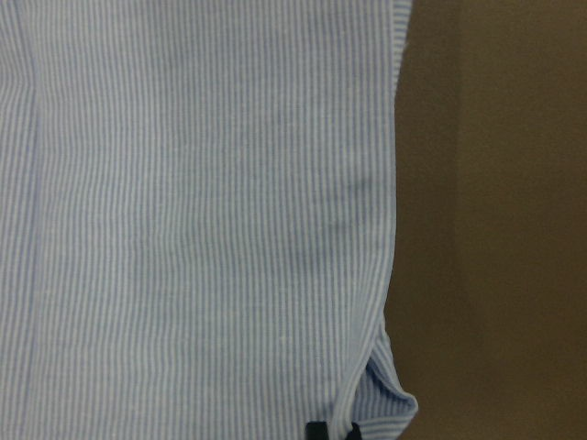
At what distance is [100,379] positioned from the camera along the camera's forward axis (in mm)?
179

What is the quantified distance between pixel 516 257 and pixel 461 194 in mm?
33

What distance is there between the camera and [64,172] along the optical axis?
0.609 feet

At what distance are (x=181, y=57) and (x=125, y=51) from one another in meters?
0.03

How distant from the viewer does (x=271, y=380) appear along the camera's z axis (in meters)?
0.17

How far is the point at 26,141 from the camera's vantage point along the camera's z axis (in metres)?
0.19

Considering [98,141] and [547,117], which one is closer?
[547,117]

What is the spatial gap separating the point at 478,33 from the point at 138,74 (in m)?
0.14

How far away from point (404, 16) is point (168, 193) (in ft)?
0.39

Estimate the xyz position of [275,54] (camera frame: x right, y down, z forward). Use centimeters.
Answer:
(-0.8, -6.6, 17.1)

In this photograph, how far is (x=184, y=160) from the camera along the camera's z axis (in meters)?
0.18

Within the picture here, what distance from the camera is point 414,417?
7.12 inches

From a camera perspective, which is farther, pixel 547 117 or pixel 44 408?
pixel 44 408

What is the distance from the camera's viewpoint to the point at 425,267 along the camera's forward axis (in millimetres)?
174

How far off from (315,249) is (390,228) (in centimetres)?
3.1

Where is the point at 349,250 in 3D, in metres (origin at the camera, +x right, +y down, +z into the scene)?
(0.022, 0.013, 0.169)

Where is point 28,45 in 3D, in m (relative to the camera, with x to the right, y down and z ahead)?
(-0.116, -0.076, 0.185)

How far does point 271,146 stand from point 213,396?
0.10 m

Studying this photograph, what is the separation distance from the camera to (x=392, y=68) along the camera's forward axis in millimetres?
166

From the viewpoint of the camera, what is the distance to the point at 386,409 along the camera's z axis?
16.7 centimetres
